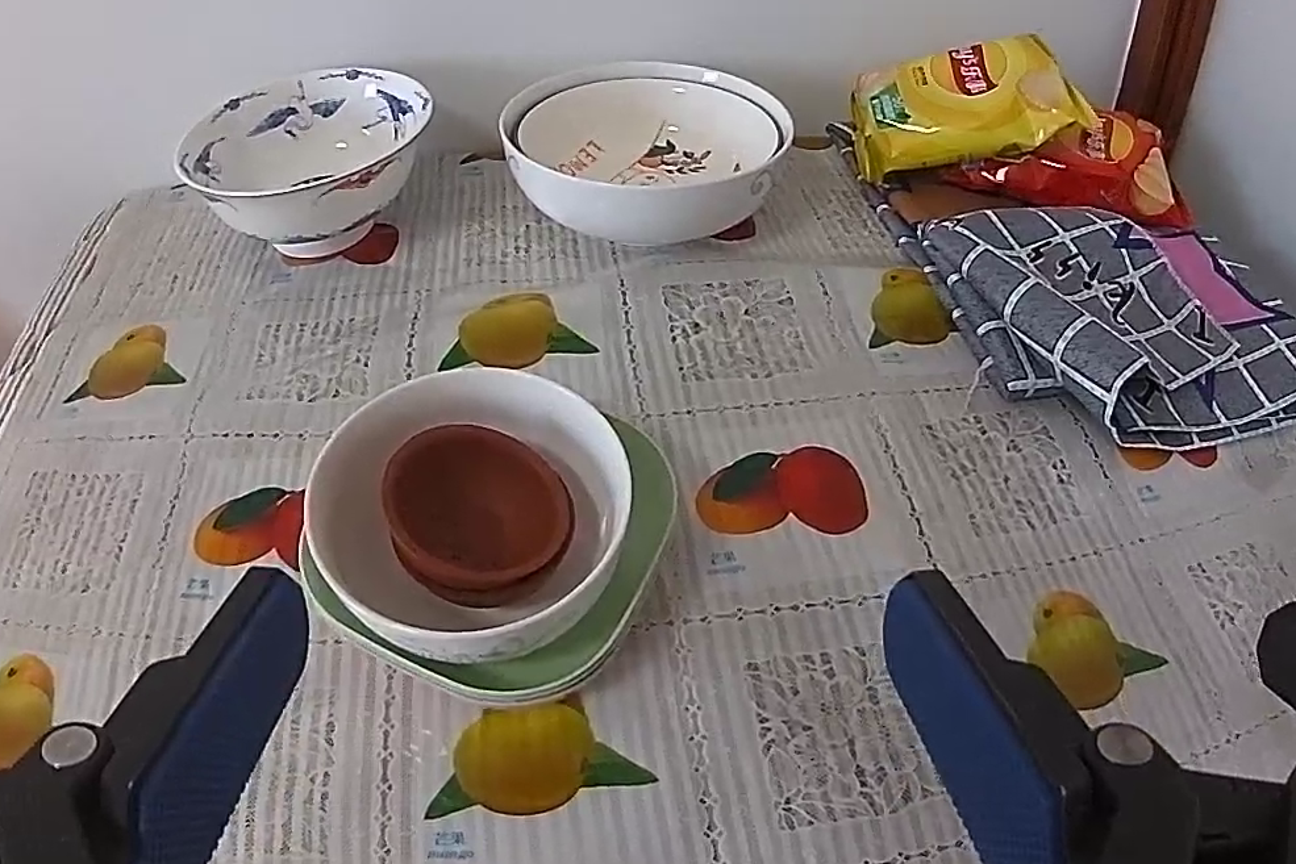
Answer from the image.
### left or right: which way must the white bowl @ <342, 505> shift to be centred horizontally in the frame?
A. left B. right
B.

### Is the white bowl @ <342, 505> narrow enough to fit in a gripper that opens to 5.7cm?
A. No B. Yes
A.

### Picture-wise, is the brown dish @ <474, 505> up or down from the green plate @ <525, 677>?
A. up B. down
A.

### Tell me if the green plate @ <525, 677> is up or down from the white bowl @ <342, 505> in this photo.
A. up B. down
B.

